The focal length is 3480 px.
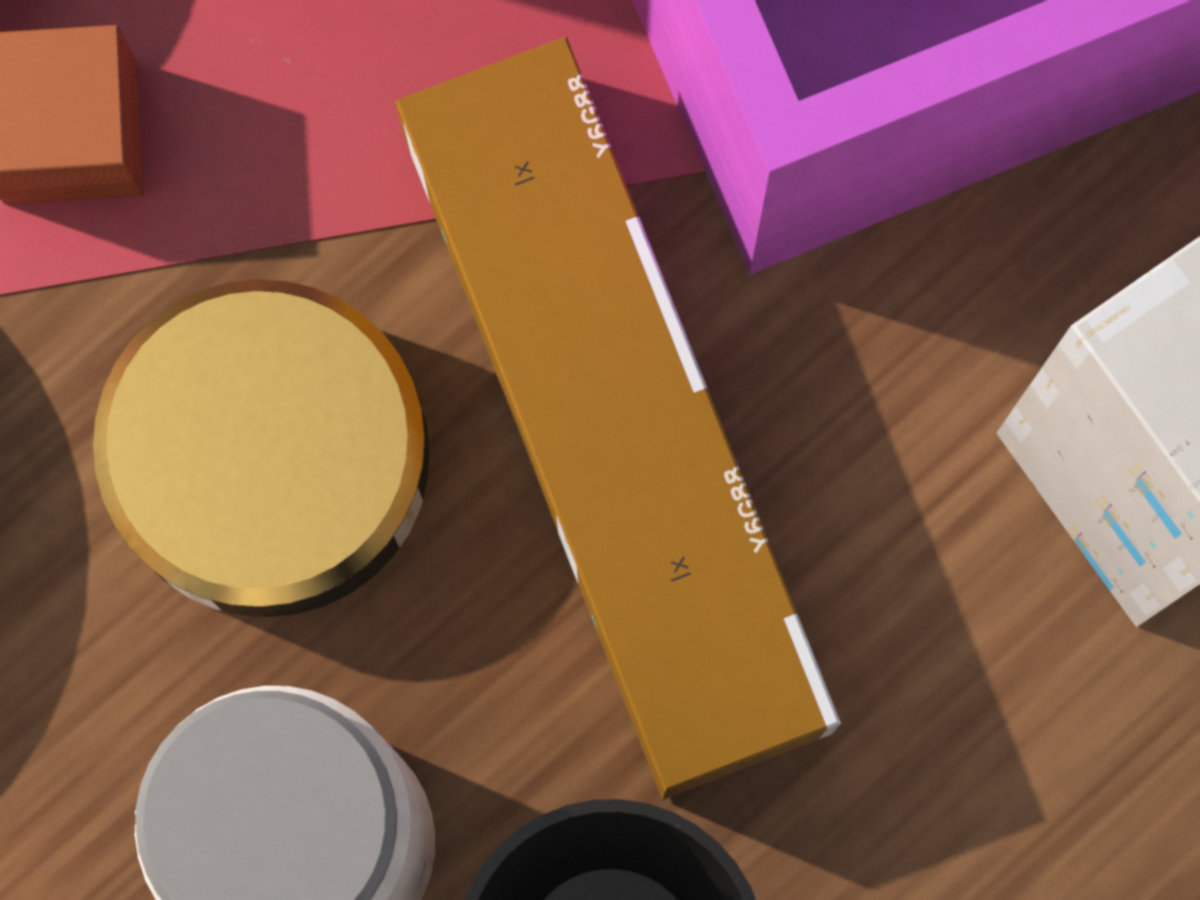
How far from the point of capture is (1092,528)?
0.89 metres

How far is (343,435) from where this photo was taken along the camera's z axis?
34.99 inches

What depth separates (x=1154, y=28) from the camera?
0.83 meters

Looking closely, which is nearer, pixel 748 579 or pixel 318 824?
pixel 318 824

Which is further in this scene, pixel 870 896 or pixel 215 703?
pixel 870 896

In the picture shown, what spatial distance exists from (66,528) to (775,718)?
0.20 meters

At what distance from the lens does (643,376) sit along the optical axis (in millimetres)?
886

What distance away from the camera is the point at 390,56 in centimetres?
93.9

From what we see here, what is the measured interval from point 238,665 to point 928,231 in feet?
0.71

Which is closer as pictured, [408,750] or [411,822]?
[411,822]

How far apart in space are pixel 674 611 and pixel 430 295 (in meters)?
0.12

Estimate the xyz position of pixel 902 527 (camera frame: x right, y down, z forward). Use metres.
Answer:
(0.080, 0.021, 0.920)

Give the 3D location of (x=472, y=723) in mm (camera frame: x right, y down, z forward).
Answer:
(-33, 72, 913)

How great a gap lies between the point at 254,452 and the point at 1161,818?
10.02 inches

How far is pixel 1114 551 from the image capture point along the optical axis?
0.88 m

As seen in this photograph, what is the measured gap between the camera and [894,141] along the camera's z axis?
837 mm

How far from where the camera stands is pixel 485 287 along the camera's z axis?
0.89 metres
